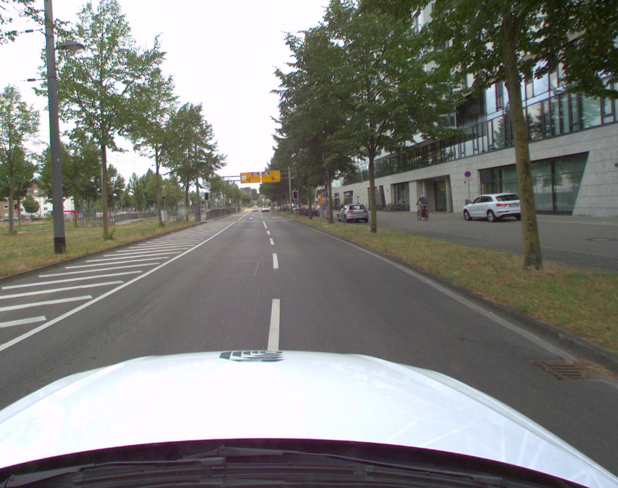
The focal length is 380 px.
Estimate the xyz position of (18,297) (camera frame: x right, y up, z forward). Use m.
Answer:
(-5.13, -0.97, 6.16)

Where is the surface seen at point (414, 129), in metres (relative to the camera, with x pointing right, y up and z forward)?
(3.94, 4.41, 15.31)

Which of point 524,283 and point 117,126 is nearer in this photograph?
point 524,283

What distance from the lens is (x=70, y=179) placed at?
33154 mm

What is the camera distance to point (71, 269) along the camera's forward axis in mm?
9281

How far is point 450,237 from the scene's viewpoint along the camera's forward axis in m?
16.4

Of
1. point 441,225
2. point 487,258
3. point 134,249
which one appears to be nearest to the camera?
point 487,258

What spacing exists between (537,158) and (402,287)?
24217mm

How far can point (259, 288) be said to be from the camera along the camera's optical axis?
7.18m

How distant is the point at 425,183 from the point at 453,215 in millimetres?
12527

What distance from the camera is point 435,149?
149 ft

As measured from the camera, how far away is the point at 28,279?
7.78 meters

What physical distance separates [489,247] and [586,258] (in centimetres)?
231

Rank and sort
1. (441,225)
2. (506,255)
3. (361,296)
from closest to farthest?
(361,296) → (506,255) → (441,225)

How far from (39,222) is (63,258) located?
223 feet

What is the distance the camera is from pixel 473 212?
25.7 meters

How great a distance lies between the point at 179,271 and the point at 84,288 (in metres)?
2.22

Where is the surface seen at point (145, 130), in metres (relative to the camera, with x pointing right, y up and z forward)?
(-7.98, 5.45, 17.22)

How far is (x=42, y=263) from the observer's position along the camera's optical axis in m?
9.15

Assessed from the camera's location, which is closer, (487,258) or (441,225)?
(487,258)

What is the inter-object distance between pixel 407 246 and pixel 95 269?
891 cm

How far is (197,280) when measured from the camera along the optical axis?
7.90m

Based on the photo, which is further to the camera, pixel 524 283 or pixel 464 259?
pixel 464 259
